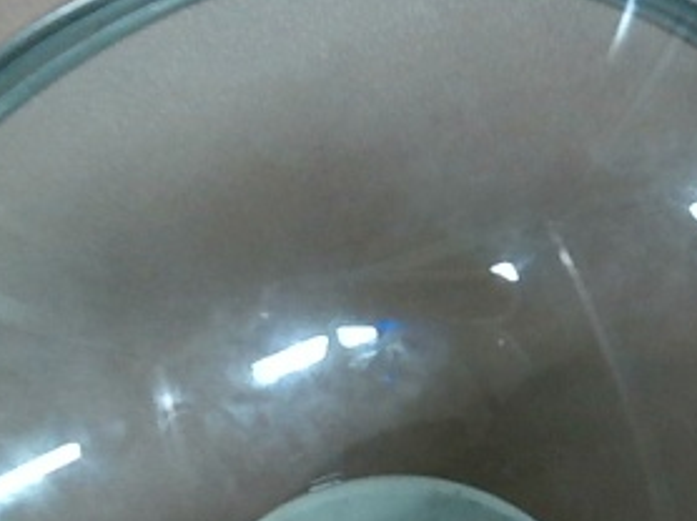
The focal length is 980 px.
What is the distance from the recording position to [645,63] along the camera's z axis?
0.17 meters

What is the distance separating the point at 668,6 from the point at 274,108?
0.235 ft

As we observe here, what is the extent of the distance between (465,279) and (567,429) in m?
0.04

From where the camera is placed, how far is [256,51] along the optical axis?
6.91 inches

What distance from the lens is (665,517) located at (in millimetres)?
185

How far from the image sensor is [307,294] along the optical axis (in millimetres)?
181

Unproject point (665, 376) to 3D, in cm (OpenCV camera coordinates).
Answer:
(6.1, 2.2, 18.1)

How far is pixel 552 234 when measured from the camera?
0.18 meters

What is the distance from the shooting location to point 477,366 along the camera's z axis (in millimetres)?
183

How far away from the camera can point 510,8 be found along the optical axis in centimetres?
17.3

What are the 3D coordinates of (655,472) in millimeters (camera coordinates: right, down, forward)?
(60, 42, 183)

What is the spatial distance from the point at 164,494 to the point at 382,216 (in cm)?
6.7

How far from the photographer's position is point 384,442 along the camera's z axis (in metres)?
0.18

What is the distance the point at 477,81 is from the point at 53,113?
7.5cm

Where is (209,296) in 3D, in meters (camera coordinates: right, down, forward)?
(-0.025, 0.007, 0.181)

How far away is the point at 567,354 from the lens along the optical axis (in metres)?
0.18

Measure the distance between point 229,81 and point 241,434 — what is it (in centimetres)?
6.5
